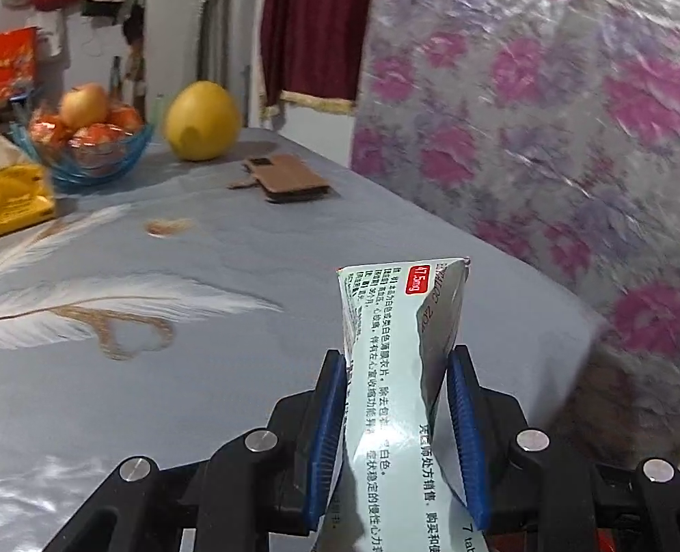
From the lens, the floral mattress at (x=637, y=57) is about 35.2 centimetres away.
From where the picture was taken, the yellow pomelo at (x=203, y=120) is about 61.4 centimetres away.
Seen from the camera, the brown phone wallet at (x=288, y=180) lies at a depth of 54.9 centimetres.
Depth-wise, of the small scrap at (x=169, y=226) and the spot at (x=37, y=271), the nearer is the spot at (x=37, y=271).
In camera coordinates, the spot at (x=482, y=279) has a depth of 39.2 centimetres.
Looking at the crumpled pale green medicine box at (x=398, y=337) and the fruit bowl at (x=87, y=146), the camera sits closer to the crumpled pale green medicine box.
The spot at (x=213, y=98) is at a depth of 62.2 centimetres.
Comparing the spot at (x=457, y=365) and the spot at (x=416, y=216), the smaller distance from the camera belongs to the spot at (x=457, y=365).
